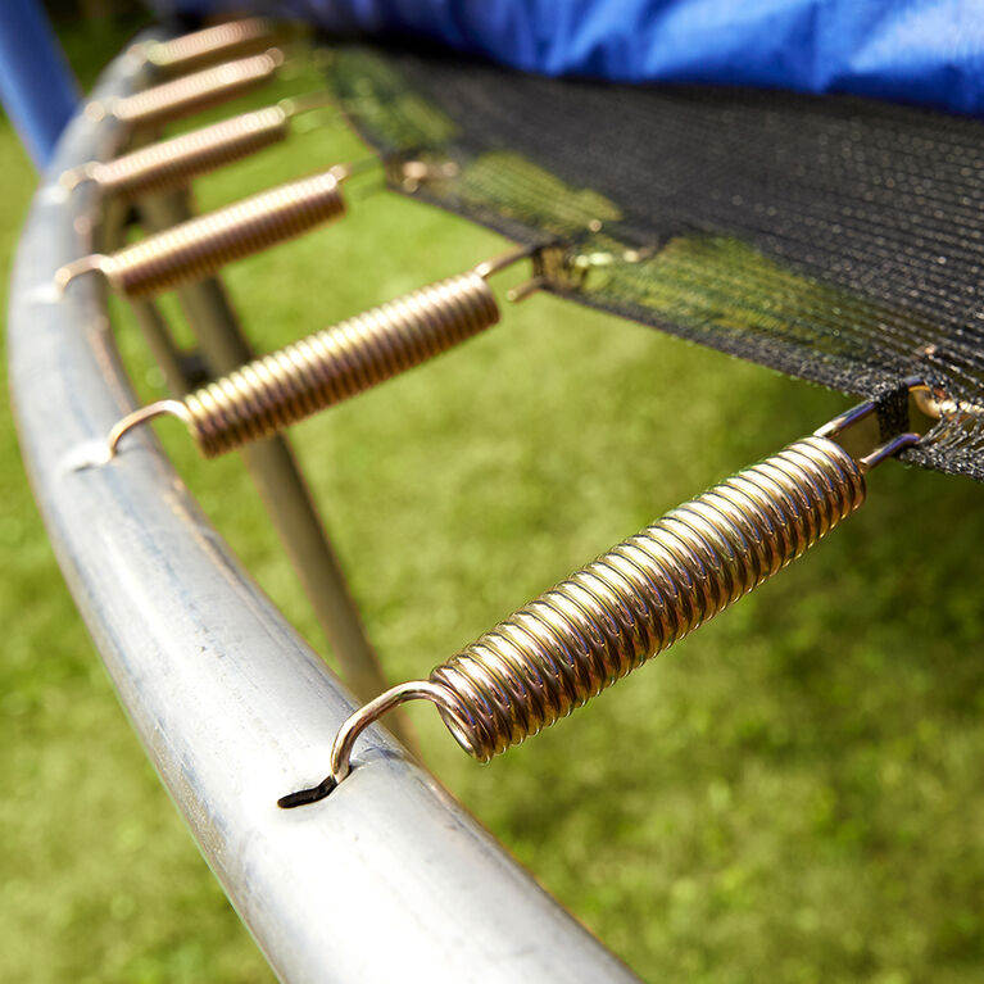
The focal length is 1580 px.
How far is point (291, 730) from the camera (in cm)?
27.3
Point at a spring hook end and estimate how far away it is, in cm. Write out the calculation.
Pixel: (359, 726)
Opposite edges: (279, 806), (430, 681)
Span in the image = sqrt((430 - 279)^2 + (806 - 681)^2) = 196 px
Physical span ≈ 3.3 cm
Depth = focal length * physical span / span in the image = 1580 * 3.3 / 196 = 26.6 cm
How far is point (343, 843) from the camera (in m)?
0.25
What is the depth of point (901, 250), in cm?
45.1
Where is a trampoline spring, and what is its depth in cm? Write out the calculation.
Pixel: (634, 601)
Opposite edges: (285, 806), (921, 385)
Span in the image = sqrt((921 - 285)^2 + (806 - 385)^2) = 763 px
Physical span ≈ 14.9 cm
Depth = focal length * physical span / span in the image = 1580 * 14.9 / 763 = 30.9 cm
